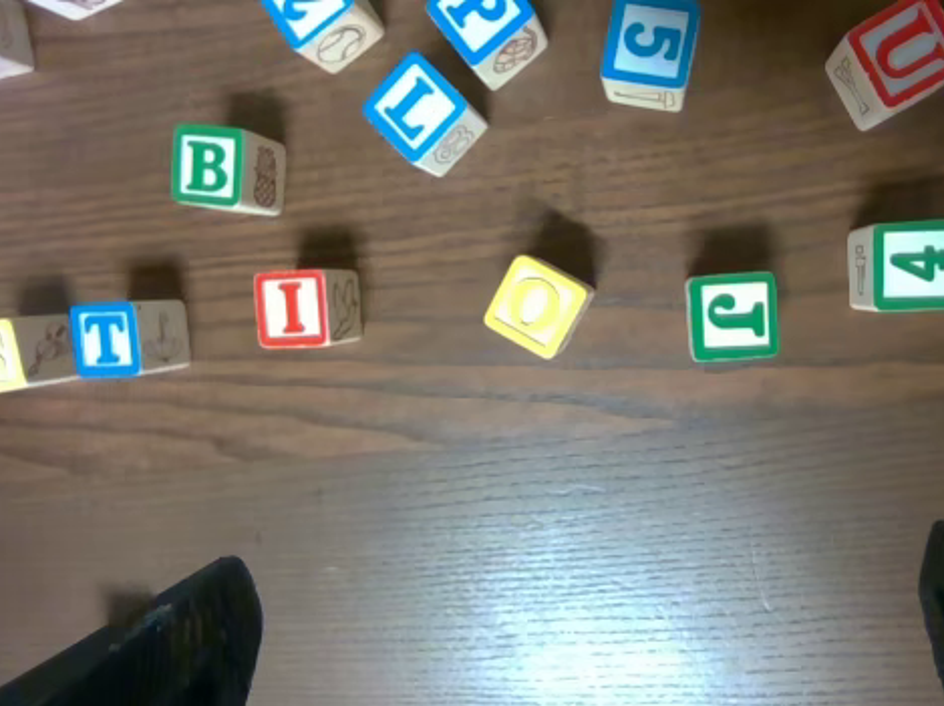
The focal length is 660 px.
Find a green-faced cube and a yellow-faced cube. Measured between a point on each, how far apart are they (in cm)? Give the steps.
Green-faced cube: pixel (908, 264), depth ≈ 22.1 cm
Yellow-faced cube: pixel (542, 298), depth ≈ 23.9 cm
Offset across the image ≈ 12.6 cm
Depth offset = 23.9 - 22.1 = 1.8 cm
Distance = √(offset across the image² + depth offset²) = √(12.6² + 1.8²) = 12.7 cm
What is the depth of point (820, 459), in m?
0.26
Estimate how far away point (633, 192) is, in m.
0.26
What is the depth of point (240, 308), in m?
0.29
